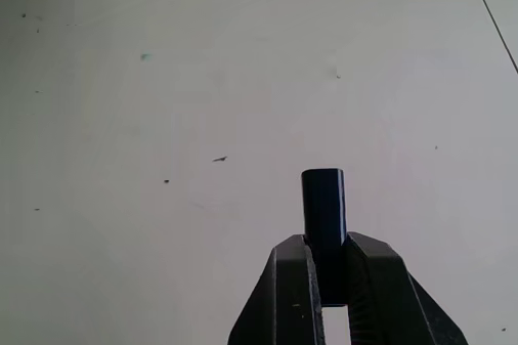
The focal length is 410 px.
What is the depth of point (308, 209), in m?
0.096
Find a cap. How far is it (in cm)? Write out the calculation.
Location: (324, 216)
Edges: (322, 169), (330, 305)
Size in the image = sqrt((330 - 322)^2 + (305 - 169)^2) = 136 px
Real size ≈ 3.2 cm
Depth = focal length * real size / size in the image = 410 * 3.2 / 136 = 9.6 cm
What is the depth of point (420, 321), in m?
0.065
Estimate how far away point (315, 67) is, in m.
0.220
